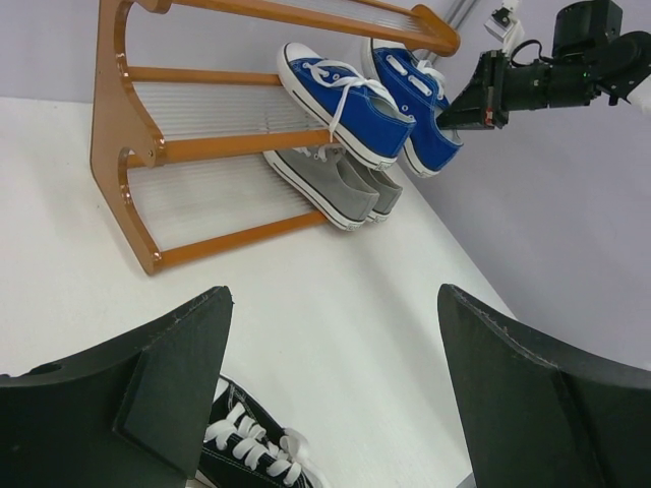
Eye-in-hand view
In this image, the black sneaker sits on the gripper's left.
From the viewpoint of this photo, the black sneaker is 34.1cm away.
